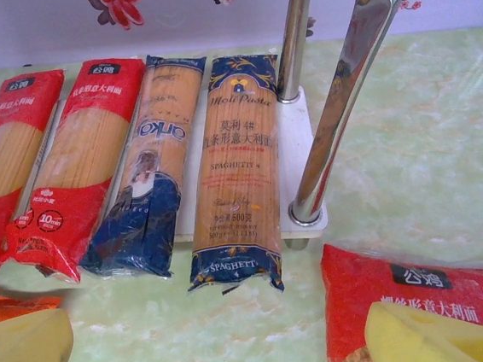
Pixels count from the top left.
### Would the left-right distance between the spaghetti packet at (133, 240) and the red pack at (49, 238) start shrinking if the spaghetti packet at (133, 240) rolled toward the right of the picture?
no

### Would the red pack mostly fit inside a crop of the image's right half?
no

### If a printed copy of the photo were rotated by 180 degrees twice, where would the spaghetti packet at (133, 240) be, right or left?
left

